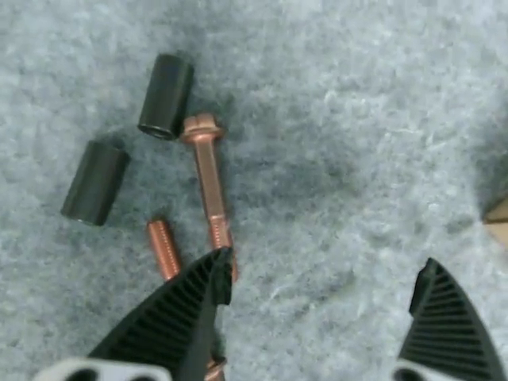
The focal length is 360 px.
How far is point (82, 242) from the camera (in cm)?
15.8
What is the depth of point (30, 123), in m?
0.163
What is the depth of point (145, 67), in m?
0.169
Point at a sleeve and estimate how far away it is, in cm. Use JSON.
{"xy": [167, 95], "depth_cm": 15.6}
